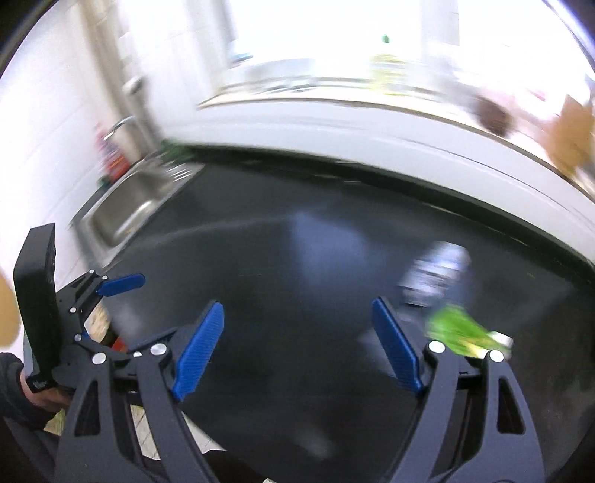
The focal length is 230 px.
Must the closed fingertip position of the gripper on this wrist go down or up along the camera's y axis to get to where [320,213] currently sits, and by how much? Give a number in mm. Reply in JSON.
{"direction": "up", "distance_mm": 92}

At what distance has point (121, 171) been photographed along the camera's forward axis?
761mm

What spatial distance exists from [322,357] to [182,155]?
2.390 ft

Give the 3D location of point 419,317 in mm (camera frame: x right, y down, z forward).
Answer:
(164, 100, 267)

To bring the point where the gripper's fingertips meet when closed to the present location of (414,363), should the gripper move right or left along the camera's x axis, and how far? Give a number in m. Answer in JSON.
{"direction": "right", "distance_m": 0.041}

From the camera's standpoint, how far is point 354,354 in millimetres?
255

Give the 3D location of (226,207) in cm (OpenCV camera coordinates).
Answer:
(-15.4, -7.7, 46.4)

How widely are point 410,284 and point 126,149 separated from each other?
1140 millimetres

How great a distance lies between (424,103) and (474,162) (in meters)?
0.135

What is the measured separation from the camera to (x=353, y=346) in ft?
0.860

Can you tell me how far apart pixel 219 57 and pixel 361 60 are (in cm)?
36.5

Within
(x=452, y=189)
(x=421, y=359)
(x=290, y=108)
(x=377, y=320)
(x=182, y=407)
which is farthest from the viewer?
(x=290, y=108)

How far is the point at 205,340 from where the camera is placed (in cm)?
9.0

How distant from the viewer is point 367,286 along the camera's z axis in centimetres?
31.0

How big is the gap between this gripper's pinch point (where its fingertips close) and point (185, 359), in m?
0.074

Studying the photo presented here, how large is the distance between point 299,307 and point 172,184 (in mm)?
534

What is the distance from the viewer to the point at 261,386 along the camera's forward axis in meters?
0.246

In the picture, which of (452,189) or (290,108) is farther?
(290,108)

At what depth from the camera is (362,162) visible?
421mm

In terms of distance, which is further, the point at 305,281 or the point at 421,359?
the point at 305,281

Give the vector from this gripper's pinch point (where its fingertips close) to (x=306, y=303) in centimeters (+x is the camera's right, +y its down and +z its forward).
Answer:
(1.0, 4.6, 18.0)

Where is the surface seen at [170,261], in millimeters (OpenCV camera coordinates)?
(-251, 34, 394)

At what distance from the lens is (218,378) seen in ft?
0.841

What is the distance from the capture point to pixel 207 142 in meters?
0.609

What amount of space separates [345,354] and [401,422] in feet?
0.395

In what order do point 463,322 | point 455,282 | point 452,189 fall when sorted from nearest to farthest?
point 463,322 < point 455,282 < point 452,189

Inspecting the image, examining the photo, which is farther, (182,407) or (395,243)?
(395,243)
